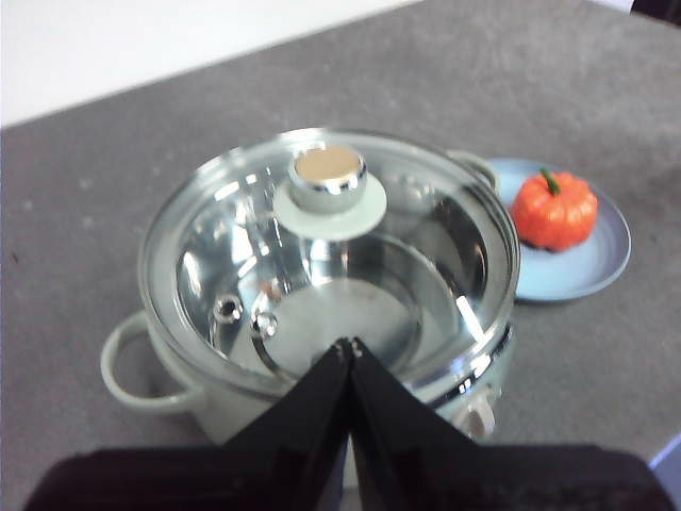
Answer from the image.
How far into the scene is point x=188, y=375, counting from the camera? Tell me briefly.
Its depth is about 0.263 meters.

What's the camera depth reading for point x=331, y=86? Tell me briefly.
Around 0.735 meters.

Camera distance of point x=206, y=303? Tell me briefly.
0.346 meters from the camera.

Please report the distance between the lens and point x=621, y=132. Tell me briefly.
It's roughly 0.637 meters from the lens.

